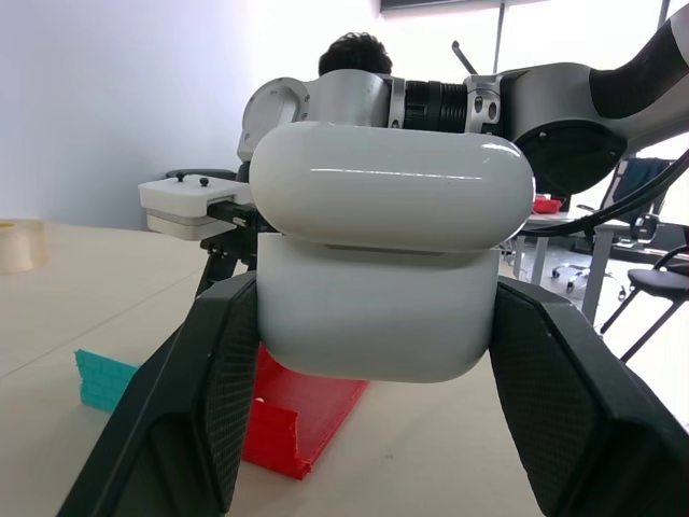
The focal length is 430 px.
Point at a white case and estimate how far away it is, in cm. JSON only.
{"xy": [390, 264], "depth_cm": 8.5}
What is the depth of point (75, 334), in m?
0.39
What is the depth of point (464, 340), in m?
0.08
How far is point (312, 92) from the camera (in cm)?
25.0
